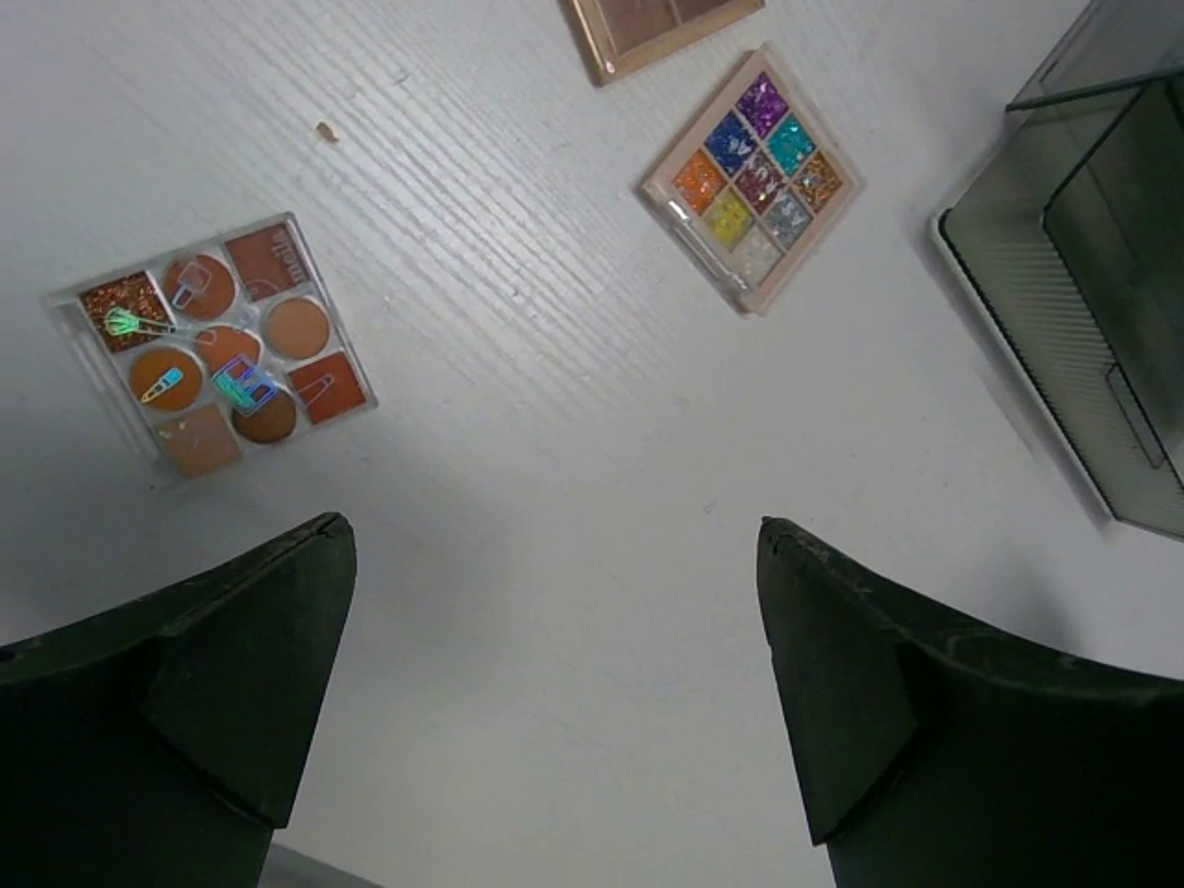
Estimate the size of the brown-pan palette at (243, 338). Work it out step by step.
Physical span: about 7.1 cm
Endpoints: (103, 397), (330, 302)
Span in the image = sqrt((330 - 103)^2 + (397 - 302)^2) = 246 px
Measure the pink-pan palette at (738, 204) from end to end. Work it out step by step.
Physical span: about 7.4 cm
Endpoints: (695, 257), (815, 112)
Span in the image = sqrt((815 - 695)^2 + (257 - 112)^2) = 188 px
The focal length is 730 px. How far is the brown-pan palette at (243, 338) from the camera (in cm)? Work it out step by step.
Depth = focal length * physical span / span in the image = 730 * 7.1 / 246 = 21.1 cm
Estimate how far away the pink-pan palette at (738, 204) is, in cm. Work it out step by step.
Depth = focal length * physical span / span in the image = 730 * 7.4 / 188 = 28.7 cm
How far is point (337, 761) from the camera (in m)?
0.268
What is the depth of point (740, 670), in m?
0.334
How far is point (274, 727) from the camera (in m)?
0.112
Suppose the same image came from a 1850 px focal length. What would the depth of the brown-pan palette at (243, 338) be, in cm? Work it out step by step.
Depth = focal length * physical span / span in the image = 1850 * 7.1 / 246 = 53.4 cm
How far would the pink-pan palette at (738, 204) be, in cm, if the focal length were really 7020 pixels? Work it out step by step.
Depth = focal length * physical span / span in the image = 7020 * 7.4 / 188 = 276.3 cm
